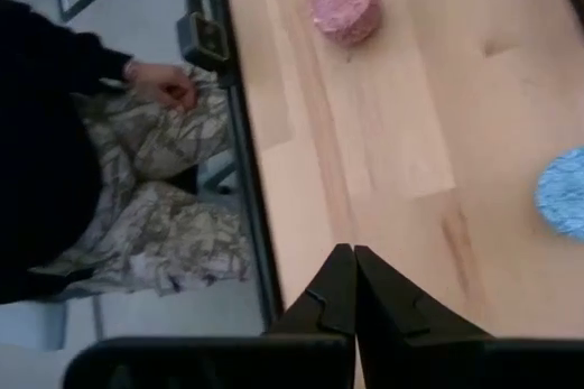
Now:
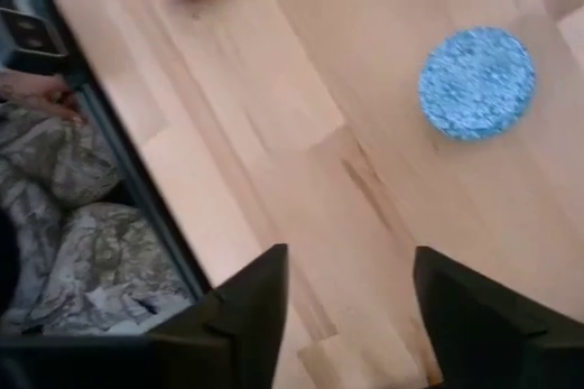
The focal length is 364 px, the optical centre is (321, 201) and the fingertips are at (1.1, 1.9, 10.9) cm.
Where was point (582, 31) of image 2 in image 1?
out of view
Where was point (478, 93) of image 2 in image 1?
out of view
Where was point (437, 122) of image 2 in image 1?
[549, 215]
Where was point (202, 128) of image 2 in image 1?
[322, 151]
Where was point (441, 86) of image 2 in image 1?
[562, 186]
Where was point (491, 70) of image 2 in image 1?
out of view
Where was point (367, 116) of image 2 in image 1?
[477, 188]
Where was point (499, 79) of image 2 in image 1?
out of view
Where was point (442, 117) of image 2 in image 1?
[555, 211]
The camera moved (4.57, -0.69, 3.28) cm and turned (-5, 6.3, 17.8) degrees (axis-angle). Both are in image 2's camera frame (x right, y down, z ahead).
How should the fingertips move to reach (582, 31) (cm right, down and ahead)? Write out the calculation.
In image 1: out of view, so can't triangulate
Depth by eye ≈ 21.1 cm
Right of the camera ≈ 15.3 cm
Down from the camera ≈ -10.0 cm
From the fingertips = (right, down, depth) - fingertips = (15.3, -10.0, 21.1) - (1.1, 1.9, 10.9) = (14.2, -11.9, 10.2) cm
Between the fingers? no
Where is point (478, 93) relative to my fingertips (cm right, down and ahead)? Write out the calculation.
In image 1: out of view, so can't triangulate
Depth by eye ≈ 20.0 cm
Right of the camera = (x - centre x) × depth / focal length = (478 - 321) × 20.0 / 364 = 8.6 cm
Down from the camera = (y - centre y) × depth / focal length = (93 - 201) × 20.0 / 364 = -5.9 cm
From the fingertips = (right, down, depth) - fingertips = (8.6, -5.9, 20.0) - (1.1, 1.9, 10.9) = (7.5, -7.8, 9.1) cm
Between the fingers? no
